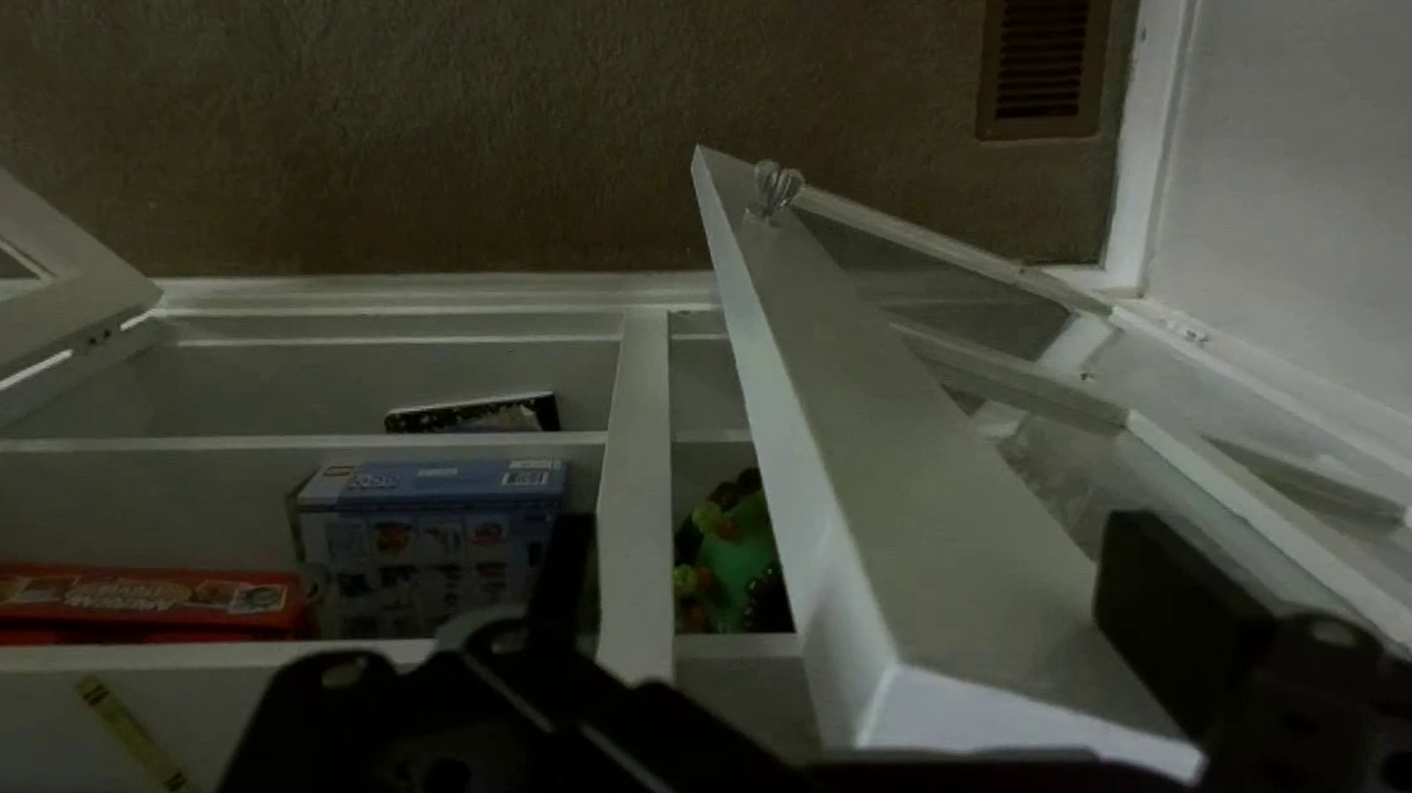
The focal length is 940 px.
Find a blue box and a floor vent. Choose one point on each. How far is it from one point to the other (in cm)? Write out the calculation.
Blue box: at (421, 531), depth ≈ 68.3 cm
Floor vent: at (1036, 7), depth ≈ 99.9 cm
Gap across the image ≈ 77.1 cm
Depth gap = 99.9 - 68.3 = 31.6 cm
Straight-line distance = √(gap across the image² + depth gap²) = √(77.1² + 31.6²) = 83.3 cm
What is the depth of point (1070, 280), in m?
1.060
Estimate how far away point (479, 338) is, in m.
1.008
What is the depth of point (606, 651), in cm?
41.7
